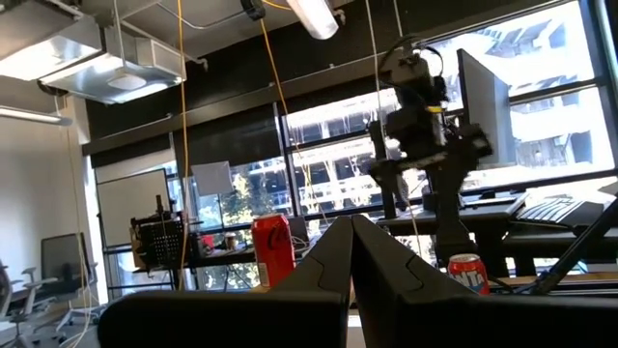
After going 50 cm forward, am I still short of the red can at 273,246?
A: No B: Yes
A: No

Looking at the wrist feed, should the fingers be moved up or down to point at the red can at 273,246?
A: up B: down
B: down

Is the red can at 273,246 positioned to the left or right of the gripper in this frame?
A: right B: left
B: left

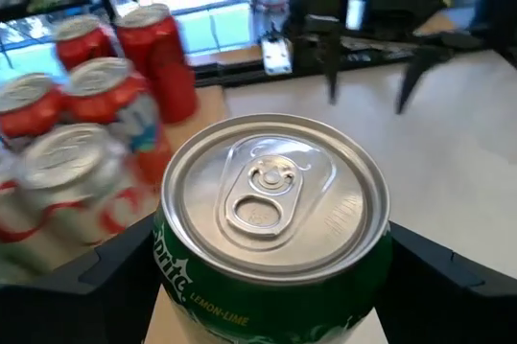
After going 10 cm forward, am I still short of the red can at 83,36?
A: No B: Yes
B: Yes

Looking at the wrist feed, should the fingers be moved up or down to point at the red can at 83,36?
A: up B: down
A: up

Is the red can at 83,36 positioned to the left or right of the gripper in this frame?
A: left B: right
A: left

